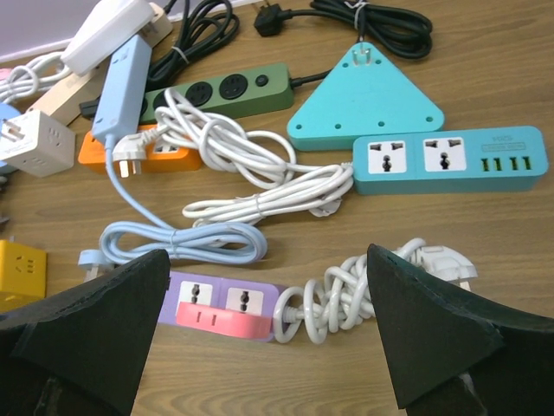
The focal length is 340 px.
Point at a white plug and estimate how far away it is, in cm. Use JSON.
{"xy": [37, 145], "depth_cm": 41.4}
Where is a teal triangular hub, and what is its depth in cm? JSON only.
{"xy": [366, 97], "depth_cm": 34.5}
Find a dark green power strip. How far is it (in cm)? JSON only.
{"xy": [260, 90], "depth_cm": 38.9}
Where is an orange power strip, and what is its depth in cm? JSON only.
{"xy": [166, 158], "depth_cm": 38.8}
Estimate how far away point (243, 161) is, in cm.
33.2
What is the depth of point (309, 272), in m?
0.33
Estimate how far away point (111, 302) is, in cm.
10.1
